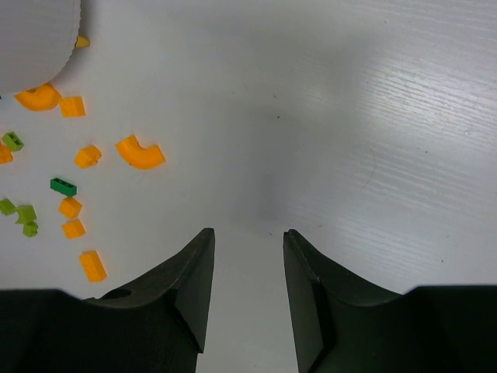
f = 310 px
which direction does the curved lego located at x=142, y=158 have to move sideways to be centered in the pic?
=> Right.
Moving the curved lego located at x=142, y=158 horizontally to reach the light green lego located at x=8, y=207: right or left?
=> Left.
